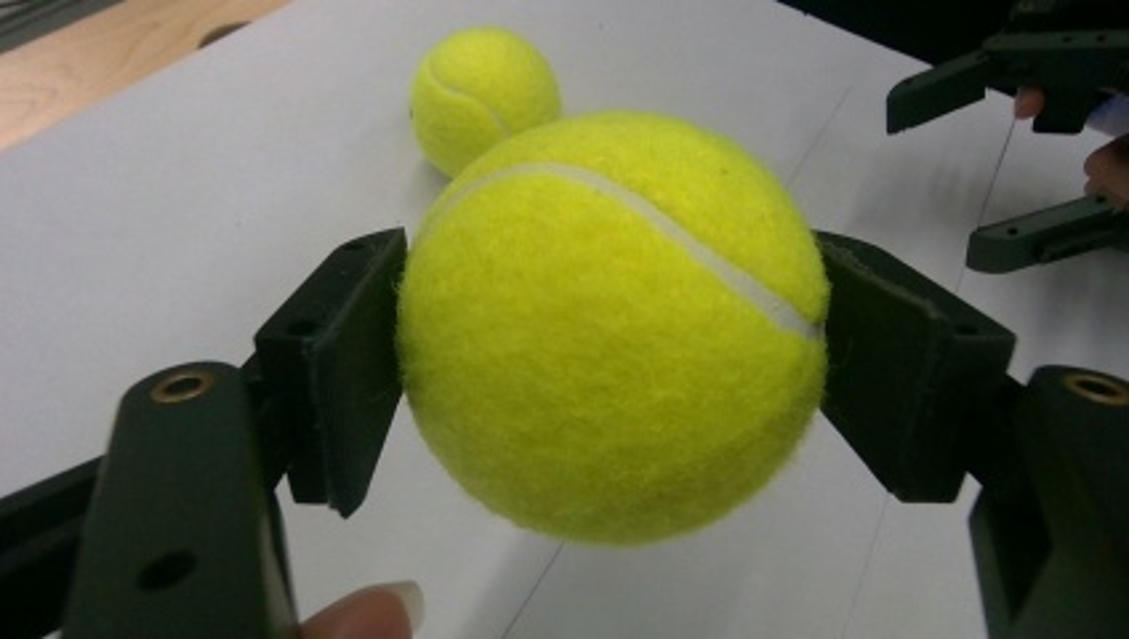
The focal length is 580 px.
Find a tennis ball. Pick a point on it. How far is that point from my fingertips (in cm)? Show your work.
Where the fingertips would meet: pixel (589, 294), depth ~ 10.8 cm
Tennis ball: pixel (608, 334), depth ~ 7.8 cm
Ahead = object depth - fingertip depth = 7.8 - 10.8 = -3.0 cm
Right of the fingertips ~ 0.1 cm
Down from the fingertips ~ 0.7 cm
Total distance = sqrt(ahead**2 + right**2 + down**2) = sqrt((-3.0)**2 + 0.1**2 + 0.7**2) = 3.1 cm
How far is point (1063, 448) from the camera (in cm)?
6.1
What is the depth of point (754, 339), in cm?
8.0
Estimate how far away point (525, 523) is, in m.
0.093
